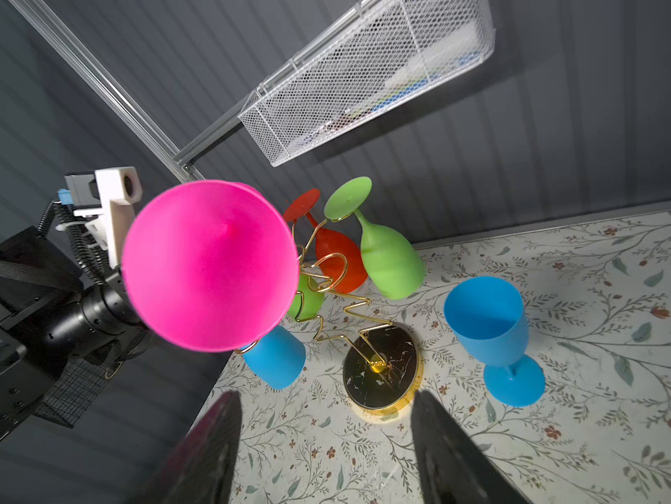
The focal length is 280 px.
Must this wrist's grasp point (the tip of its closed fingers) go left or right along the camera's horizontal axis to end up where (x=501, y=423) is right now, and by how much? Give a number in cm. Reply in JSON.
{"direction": "right", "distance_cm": 22.7}

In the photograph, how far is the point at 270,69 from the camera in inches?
21.62

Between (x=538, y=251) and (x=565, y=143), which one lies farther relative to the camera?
(x=538, y=251)

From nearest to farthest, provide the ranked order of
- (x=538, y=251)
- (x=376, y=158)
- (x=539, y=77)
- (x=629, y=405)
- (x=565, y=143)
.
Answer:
1. (x=629, y=405)
2. (x=539, y=77)
3. (x=565, y=143)
4. (x=538, y=251)
5. (x=376, y=158)

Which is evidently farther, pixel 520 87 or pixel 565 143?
pixel 565 143

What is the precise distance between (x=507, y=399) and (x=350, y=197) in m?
0.341

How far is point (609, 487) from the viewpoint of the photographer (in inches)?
12.17

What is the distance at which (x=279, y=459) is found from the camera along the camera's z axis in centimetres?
53.9

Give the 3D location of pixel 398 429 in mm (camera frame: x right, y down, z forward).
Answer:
(99, 264, 459)

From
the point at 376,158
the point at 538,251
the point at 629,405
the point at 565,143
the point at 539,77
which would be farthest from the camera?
the point at 376,158

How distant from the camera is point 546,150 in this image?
48.5 cm

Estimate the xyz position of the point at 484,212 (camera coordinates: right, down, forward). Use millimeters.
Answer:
(319, -80, 614)

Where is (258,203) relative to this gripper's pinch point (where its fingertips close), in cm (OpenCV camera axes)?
(-3.6, -7.2, 5.0)

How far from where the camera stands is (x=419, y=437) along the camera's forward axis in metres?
0.090

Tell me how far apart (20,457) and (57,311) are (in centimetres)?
55.8

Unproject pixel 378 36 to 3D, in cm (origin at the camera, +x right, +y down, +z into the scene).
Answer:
(5.8, -27.1, 37.5)

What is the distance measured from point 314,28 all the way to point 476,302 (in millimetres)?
482

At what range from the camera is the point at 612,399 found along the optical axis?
34.9 centimetres

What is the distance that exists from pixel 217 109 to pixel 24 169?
0.427 metres

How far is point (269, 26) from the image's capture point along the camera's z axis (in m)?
0.493

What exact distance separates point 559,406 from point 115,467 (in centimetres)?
90.0

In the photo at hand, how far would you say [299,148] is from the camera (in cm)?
50.3

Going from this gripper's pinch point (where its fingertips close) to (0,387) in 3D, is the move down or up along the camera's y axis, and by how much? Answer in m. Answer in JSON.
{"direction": "down", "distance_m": 0.061}

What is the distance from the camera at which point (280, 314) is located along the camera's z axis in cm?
14.7

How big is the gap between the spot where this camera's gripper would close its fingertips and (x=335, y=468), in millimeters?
472

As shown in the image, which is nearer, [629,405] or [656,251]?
[629,405]

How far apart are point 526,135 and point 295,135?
389 mm
